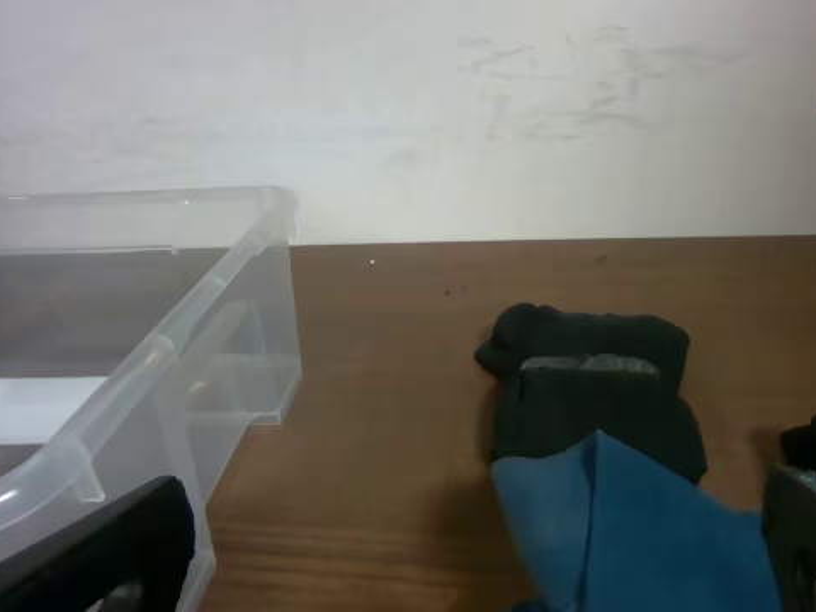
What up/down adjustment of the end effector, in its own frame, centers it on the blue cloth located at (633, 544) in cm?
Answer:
down by 9.1 cm
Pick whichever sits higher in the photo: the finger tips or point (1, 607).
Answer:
the finger tips
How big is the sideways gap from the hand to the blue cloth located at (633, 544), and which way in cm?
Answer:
right by 6.5 cm
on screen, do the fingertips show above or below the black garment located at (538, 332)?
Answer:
below
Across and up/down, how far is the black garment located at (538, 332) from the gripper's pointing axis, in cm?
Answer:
right by 6.0 cm, down by 11.5 cm
